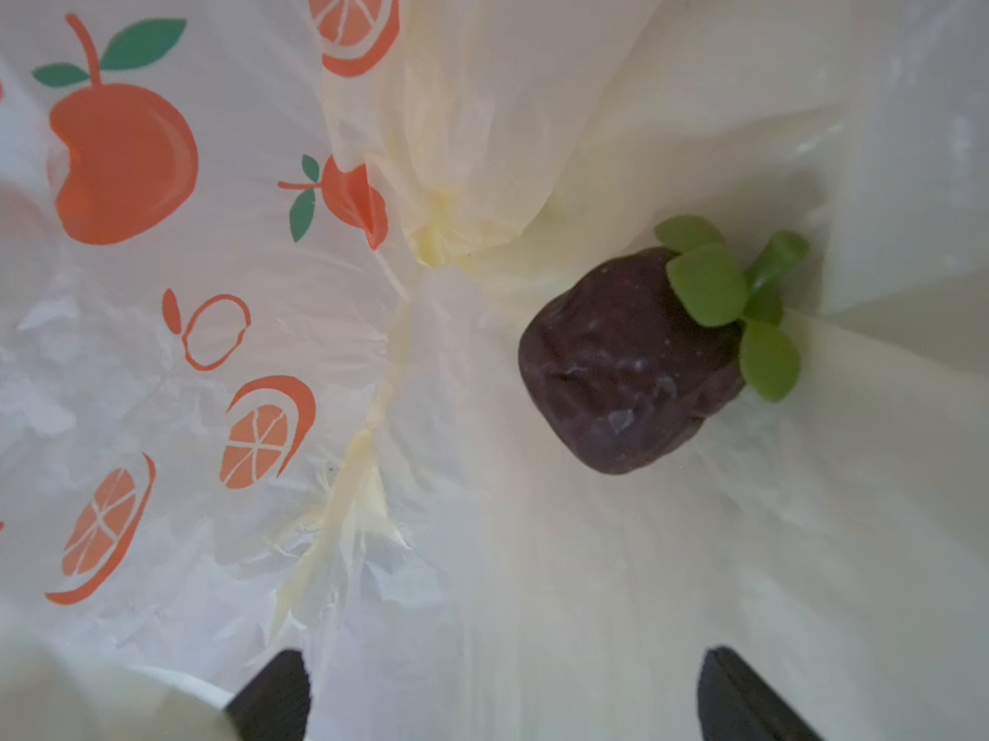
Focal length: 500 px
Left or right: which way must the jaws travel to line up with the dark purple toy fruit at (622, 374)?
right

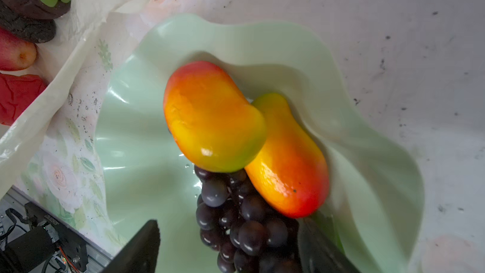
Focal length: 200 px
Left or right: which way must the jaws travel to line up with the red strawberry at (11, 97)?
left

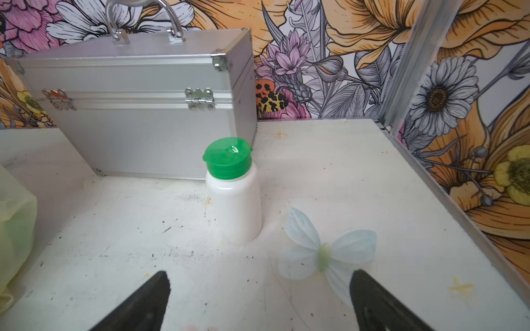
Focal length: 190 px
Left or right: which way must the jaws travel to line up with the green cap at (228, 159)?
left

